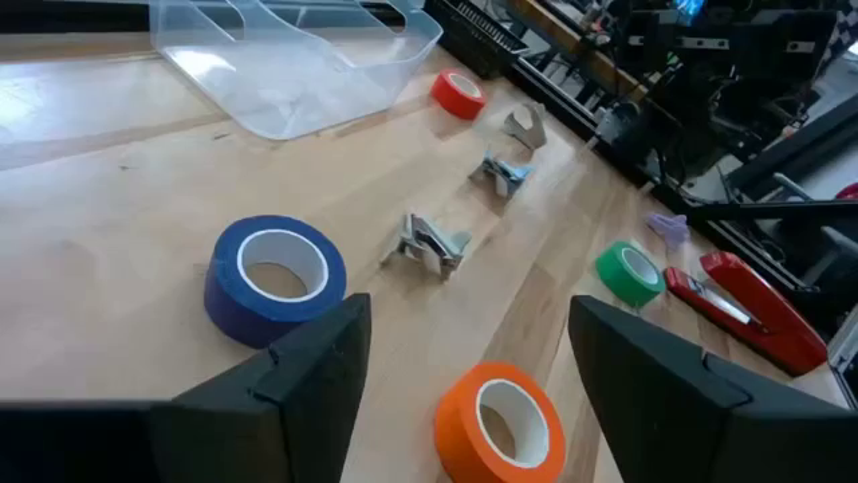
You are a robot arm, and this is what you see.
Q: If the camera's view of one object were obstructed by the other after lining them up, which would be getting obstructed, the orange-red tape roll at (496,387) or the green tape roll at (630,274)?
A: the green tape roll
Q: If someone looked at this image through the back of the sheet, on which side of the purple-blue tape roll at (270,239) would they see the orange-red tape roll at (496,387), left or right?
A: left
Q: If the green tape roll at (630,274) and the purple-blue tape roll at (270,239) swapped places, which one would move leftward in the picture, the purple-blue tape roll at (270,239) or the green tape roll at (630,274)?
A: the green tape roll
Q: Is pulling the orange-red tape roll at (496,387) to the left in the photo a way to move it away from the green tape roll at (630,274)?
A: yes
Q: For the green tape roll at (630,274) and the orange-red tape roll at (496,387) to be equally far from the camera by moving only the orange-red tape roll at (496,387), should the orange-red tape roll at (496,387) go toward the camera or away from the camera?
A: away from the camera
